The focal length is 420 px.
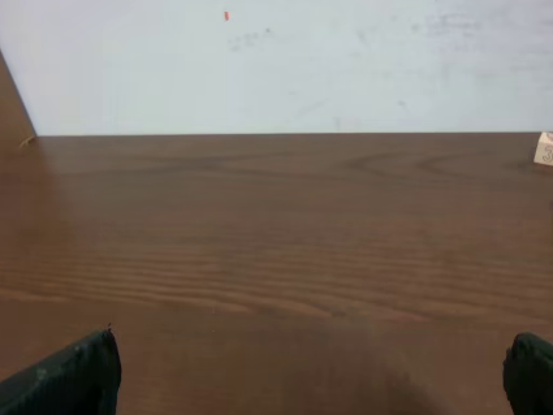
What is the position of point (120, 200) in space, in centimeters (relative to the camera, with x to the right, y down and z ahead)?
(-18.0, -0.8, 50.8)

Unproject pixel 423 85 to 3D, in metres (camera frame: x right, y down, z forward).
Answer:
(0.196, -0.163, 0.546)

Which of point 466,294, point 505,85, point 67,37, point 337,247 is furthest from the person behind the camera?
point 67,37

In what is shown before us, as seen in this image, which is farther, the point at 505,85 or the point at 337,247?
the point at 505,85

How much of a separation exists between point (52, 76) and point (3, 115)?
0.09 metres

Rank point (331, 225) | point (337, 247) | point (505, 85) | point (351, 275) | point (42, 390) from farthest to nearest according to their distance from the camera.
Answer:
point (505, 85) > point (331, 225) > point (337, 247) > point (351, 275) > point (42, 390)

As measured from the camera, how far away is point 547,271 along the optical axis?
329 millimetres

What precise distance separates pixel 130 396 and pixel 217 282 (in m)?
0.11

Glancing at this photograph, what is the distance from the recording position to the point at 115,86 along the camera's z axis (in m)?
0.64

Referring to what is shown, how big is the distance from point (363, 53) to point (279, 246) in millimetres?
297

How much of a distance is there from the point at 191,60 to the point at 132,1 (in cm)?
10.2

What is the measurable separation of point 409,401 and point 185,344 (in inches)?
6.33

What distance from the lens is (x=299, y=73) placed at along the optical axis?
1.879ft

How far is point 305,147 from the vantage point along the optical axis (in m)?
0.58

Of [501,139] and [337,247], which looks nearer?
[337,247]

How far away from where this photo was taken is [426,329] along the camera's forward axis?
297mm

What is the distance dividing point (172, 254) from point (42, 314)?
113 millimetres

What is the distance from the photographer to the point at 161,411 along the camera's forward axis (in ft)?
0.89

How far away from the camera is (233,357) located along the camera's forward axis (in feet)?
0.98

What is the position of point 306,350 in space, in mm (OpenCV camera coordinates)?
(22, 100, 296)

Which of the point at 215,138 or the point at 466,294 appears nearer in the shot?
the point at 466,294

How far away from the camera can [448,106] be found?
0.55 meters

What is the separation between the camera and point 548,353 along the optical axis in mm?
76
